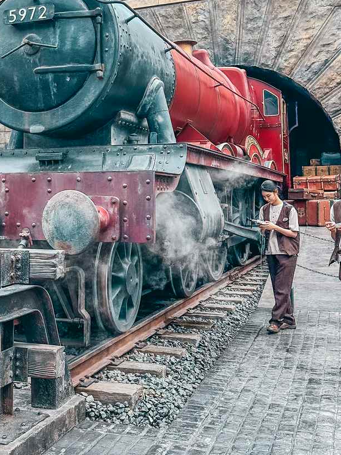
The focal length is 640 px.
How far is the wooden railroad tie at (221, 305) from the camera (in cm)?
585.5
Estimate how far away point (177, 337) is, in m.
4.617
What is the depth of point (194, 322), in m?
5.129
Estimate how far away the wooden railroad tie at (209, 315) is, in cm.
538.7
